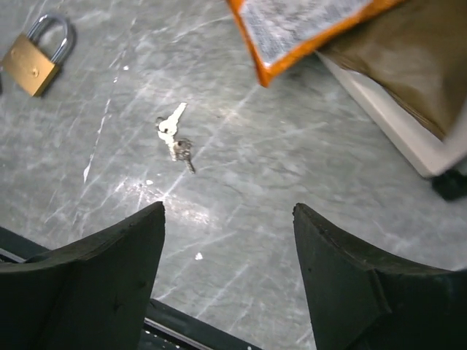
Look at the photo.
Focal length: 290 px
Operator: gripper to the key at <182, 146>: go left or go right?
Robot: I'm going with left.
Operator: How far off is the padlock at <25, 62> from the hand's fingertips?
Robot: roughly 37 centimeters
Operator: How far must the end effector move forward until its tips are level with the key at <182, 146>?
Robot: Around 16 centimeters forward.
